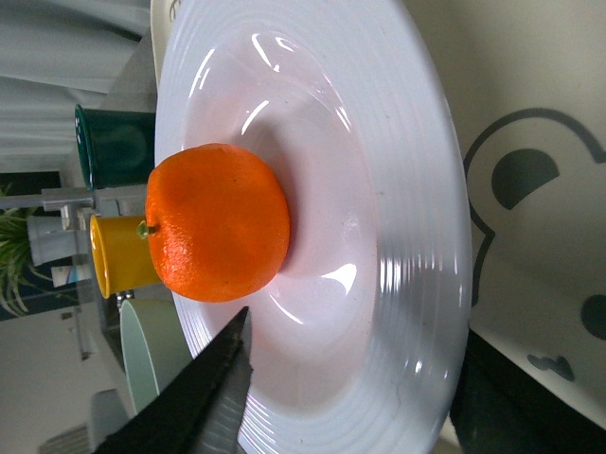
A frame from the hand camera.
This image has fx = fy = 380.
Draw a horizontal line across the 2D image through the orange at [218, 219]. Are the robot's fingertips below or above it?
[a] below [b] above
[a]
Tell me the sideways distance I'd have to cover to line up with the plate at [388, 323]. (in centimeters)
Right by 1.4 centimeters.
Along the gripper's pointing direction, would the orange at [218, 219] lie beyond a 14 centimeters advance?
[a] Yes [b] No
[b]
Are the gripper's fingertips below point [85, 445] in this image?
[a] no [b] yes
[a]
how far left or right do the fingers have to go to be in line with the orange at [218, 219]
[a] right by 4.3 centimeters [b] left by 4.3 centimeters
[b]
